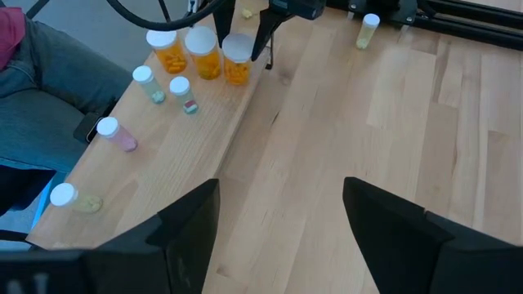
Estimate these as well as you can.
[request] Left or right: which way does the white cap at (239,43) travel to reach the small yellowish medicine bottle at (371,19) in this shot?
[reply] right
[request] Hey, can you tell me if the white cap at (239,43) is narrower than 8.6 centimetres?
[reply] yes
